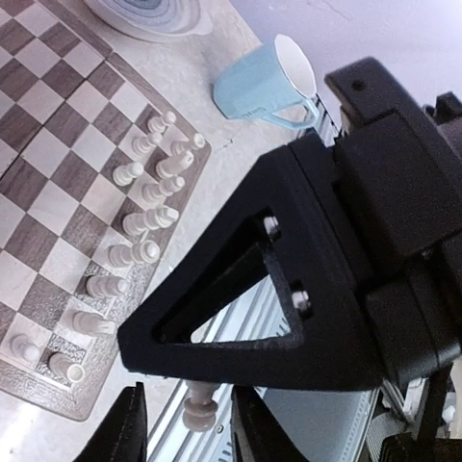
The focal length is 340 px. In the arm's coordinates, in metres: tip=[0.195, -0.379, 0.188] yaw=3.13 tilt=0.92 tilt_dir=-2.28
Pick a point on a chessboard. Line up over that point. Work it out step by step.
Chessboard: at (11, 115)
Going straight down, the gripper lands at: (188, 399)
Offset right in the image ≈ -0.036 m
Offset up in the image ≈ 0.161 m
Image right, in the arm's axes = (cos(yaw), sin(yaw)) = (cos(3.13), sin(3.13)) = (-1.000, 0.012)
Image up, in the arm's axes = (-sin(yaw), cos(yaw)) = (-0.012, -1.000)
Move = offset right × image right + offset up × image up = -0.036 × (-1.000, 0.012) + 0.161 × (-0.012, -1.000) = (0.034, -0.161) m
New position = tip + move = (0.195, -0.379) + (0.034, -0.161) = (0.229, -0.540) m
Distance to move = √(0.034² + (-0.161)²) = 0.165 m
Lined up before moving (within 0.02 m)? 0.165 ≥ 0.02, so no
